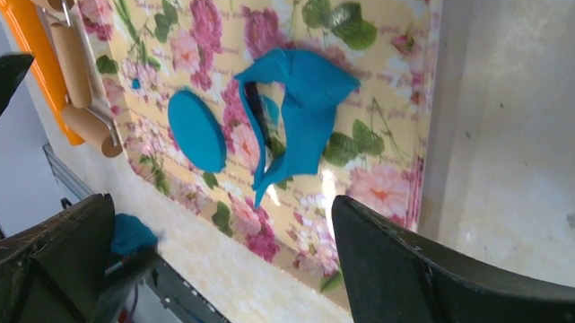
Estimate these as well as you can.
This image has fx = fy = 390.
Input: Held up as a printed transparency and seen from its reverse side, which side of the round blue dumpling wrapper would the wooden roller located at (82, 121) be on, left or right?
Output: Right
Input: If a robot sorting these two by position mixed up its rule and ordered them left-to-right instead of right-to-left, which comes first, the wooden roller or the round blue dumpling wrapper?
Output: The wooden roller
Input: Suppose a laser rangefinder on the camera measures both. Which reflection returns sooner, the wooden roller or the round blue dumpling wrapper?
Output: The round blue dumpling wrapper
